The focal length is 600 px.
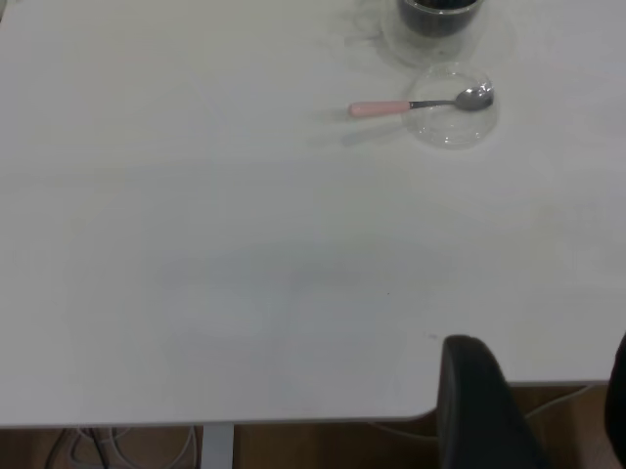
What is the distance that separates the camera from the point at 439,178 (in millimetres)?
532

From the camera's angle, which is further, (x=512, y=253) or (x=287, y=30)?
(x=287, y=30)

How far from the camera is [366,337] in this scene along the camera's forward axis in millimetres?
473

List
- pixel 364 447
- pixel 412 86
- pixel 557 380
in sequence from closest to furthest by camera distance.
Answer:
pixel 557 380
pixel 412 86
pixel 364 447

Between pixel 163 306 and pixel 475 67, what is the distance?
365 millimetres

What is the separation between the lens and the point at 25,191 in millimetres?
529

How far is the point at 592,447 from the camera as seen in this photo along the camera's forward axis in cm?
119.6

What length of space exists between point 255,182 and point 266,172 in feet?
0.045

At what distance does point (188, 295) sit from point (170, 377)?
0.067m

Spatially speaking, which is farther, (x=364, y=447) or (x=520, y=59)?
(x=364, y=447)

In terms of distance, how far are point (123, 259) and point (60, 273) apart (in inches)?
2.03

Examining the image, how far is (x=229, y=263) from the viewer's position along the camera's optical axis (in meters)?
0.500

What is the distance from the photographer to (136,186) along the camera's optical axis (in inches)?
20.90

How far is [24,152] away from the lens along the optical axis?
1.791 feet

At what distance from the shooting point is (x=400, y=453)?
1.175 m

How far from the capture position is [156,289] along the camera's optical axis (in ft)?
1.609

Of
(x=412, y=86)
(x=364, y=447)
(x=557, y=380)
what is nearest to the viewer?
(x=557, y=380)

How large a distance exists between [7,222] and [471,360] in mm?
502

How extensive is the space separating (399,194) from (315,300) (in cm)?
12.2

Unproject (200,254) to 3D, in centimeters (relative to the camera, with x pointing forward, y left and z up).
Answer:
(50.3, 10.0, -1.1)

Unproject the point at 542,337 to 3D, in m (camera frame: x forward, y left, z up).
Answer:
(0.472, -0.174, -0.075)

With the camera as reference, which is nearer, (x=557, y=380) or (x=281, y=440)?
(x=557, y=380)

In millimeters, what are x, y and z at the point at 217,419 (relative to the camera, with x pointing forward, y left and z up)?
(447, 76, -133)
